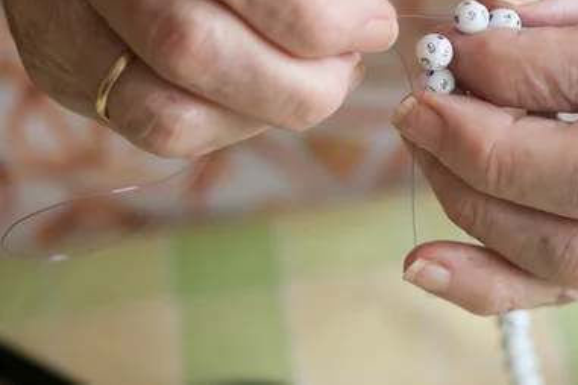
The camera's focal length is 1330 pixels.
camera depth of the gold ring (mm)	282
